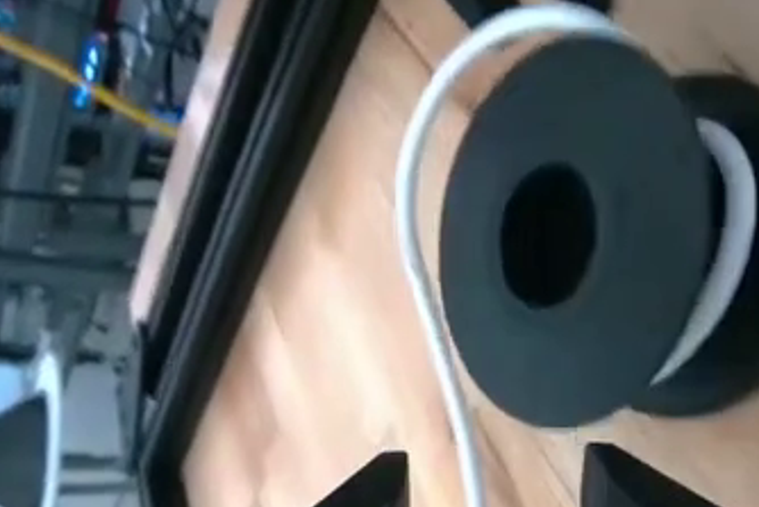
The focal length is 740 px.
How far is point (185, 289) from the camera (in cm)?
37.9
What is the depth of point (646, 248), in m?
0.11
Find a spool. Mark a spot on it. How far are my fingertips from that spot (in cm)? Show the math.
Where the fingertips would meet: at (506, 481), depth ~ 11.0 cm
Spool: at (580, 223), depth ~ 13.2 cm
Forward = object depth - fingertip depth = 13.2 - 11.0 = 2.2 cm
Right of the fingertips ~ 1.6 cm
Down from the fingertips ~ -4.2 cm
Total distance = sqrt(forward**2 + right**2 + down**2) = sqrt(2.2**2 + 1.6**2 + (-4.2)**2) = 5.0 cm
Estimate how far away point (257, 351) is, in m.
0.33
